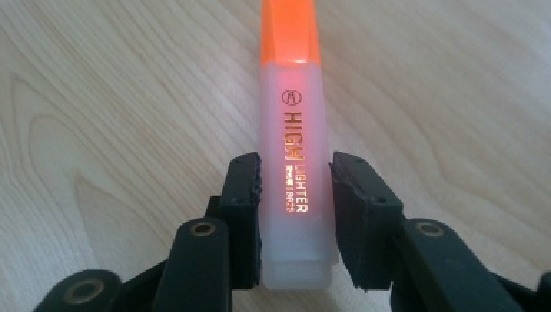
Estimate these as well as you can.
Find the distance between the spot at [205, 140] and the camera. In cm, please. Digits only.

14.0

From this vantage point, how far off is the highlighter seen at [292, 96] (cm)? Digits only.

9.5

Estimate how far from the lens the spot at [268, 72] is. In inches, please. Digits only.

3.9

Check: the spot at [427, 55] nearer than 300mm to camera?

yes

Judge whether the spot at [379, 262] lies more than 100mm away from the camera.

no

